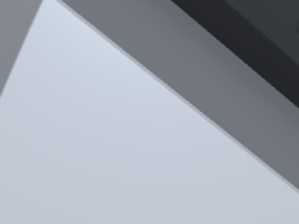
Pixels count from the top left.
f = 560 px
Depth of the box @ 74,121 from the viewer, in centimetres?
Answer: It's about 18.9 cm away.
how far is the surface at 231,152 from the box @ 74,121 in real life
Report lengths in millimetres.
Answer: About 54 mm.
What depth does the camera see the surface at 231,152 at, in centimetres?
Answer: It's 18.8 cm away.
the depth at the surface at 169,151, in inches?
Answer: 7.5 in or so.
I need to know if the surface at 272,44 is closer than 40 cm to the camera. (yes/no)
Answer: Yes
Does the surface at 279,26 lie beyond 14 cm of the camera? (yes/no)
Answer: Yes
